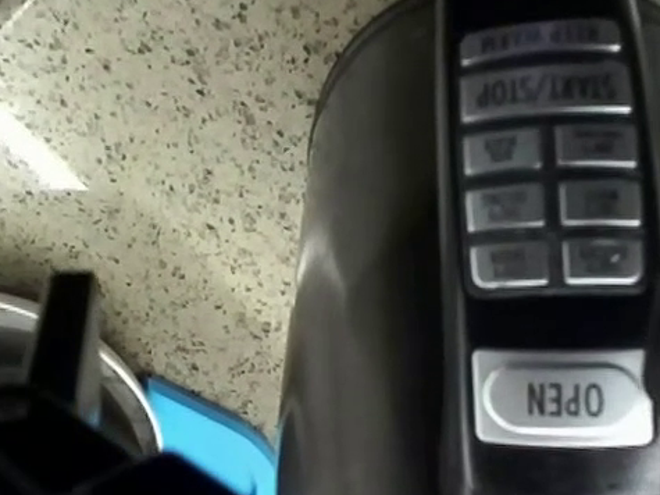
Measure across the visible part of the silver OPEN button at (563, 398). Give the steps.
Physical size: about 1.7 cm
Edge pixels: (563, 355), (563, 448)
Size in the image = 448 - 355 = 93 px
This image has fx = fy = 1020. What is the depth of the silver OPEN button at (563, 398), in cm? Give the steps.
Depth = focal length * physical size / size in the image = 1020 * 1.7 / 93 = 18.6 cm
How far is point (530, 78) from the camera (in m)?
0.18
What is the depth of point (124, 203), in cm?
46.5
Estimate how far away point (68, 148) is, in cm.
45.3
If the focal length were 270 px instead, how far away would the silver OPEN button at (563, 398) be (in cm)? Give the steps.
Depth = focal length * physical size / size in the image = 270 * 1.7 / 93 = 4.9 cm
